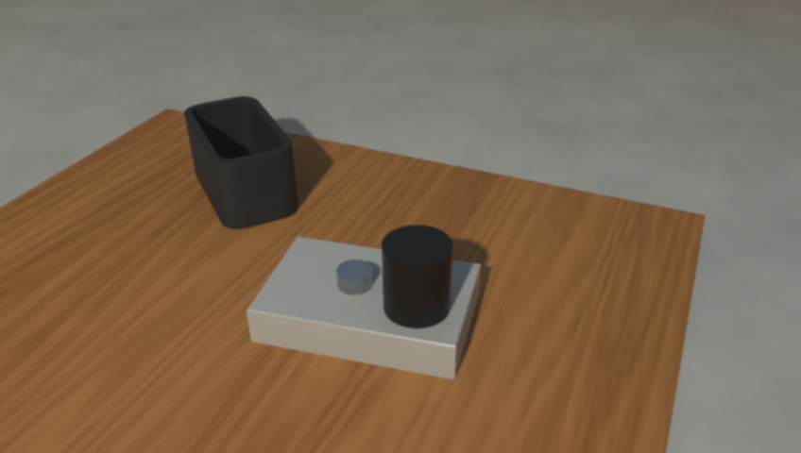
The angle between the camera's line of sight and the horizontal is 33°.
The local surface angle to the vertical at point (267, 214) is 0°.
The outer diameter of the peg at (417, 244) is 3 centimeters.
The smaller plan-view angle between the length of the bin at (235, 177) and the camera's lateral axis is 64°.
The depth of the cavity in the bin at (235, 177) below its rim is 3 centimeters.
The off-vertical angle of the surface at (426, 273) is 0°.
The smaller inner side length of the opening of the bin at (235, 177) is 3 centimeters.
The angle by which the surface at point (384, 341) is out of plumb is 0°.
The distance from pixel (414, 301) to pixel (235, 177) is 13 centimeters.
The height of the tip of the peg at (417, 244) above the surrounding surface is 3 centimeters.
